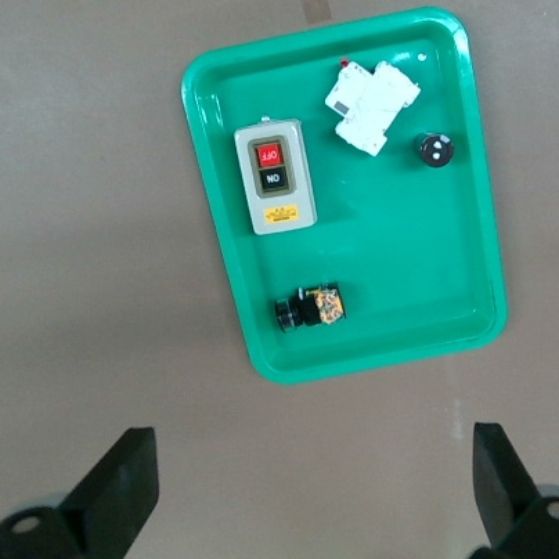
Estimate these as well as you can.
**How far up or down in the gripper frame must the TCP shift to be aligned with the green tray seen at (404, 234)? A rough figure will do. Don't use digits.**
up: three centimetres

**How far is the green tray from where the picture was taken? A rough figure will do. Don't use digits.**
fifty-four centimetres

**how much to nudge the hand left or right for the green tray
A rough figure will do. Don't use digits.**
right: six centimetres

